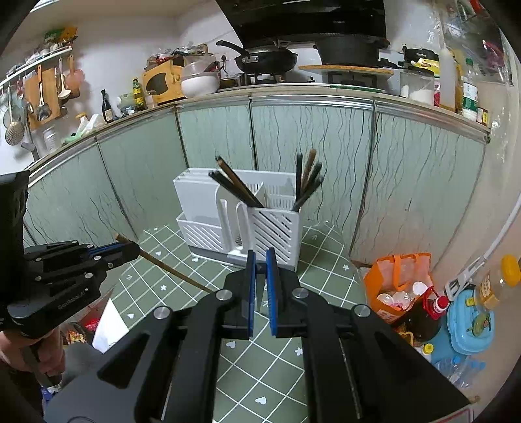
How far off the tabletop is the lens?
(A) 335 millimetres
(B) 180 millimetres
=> A
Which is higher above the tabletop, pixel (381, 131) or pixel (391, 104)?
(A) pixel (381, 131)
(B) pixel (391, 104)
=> B
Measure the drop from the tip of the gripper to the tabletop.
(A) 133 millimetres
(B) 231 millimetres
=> B
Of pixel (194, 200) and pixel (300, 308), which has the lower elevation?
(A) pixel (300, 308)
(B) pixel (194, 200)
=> B
